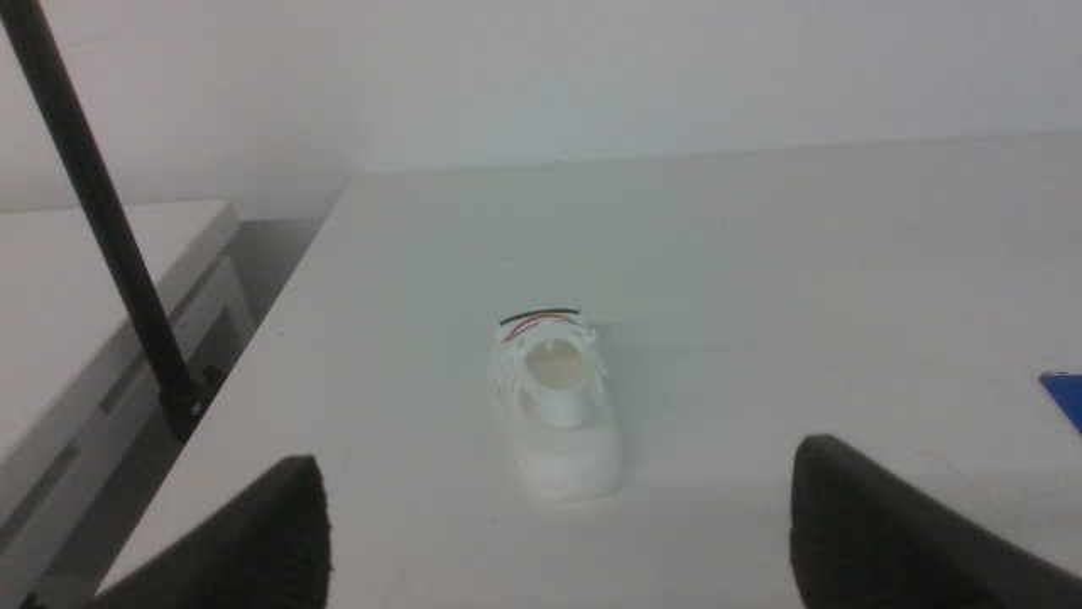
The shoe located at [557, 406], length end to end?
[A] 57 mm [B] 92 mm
[B] 92 mm
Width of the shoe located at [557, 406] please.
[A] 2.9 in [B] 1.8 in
[B] 1.8 in
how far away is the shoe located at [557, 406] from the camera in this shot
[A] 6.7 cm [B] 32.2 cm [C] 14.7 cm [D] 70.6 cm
[B] 32.2 cm
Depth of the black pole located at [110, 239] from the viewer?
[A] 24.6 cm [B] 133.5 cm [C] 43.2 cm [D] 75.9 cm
[C] 43.2 cm
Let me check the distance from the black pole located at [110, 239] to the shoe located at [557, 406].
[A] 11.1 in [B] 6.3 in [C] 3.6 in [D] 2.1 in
[A] 11.1 in
